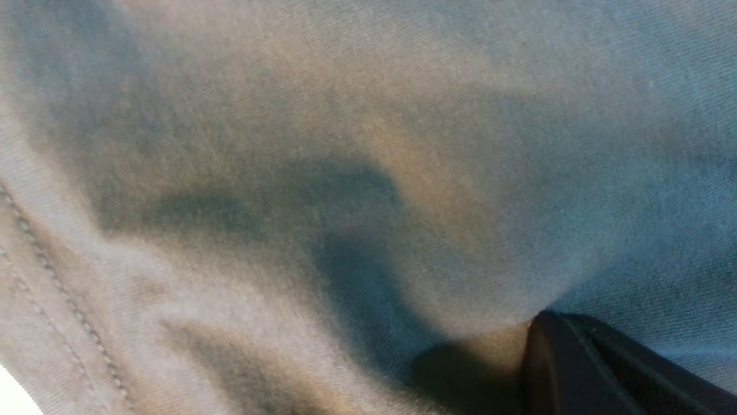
Point [168, 113] has a depth from the camera of 90 mm.
From where the picture was taken, point [696, 389] is about 71 mm away.
In this image, the depth of point [353, 55] is roughly 90 mm.
Taking depth into account, point [353, 55] and point [574, 55] are 39 mm apart.
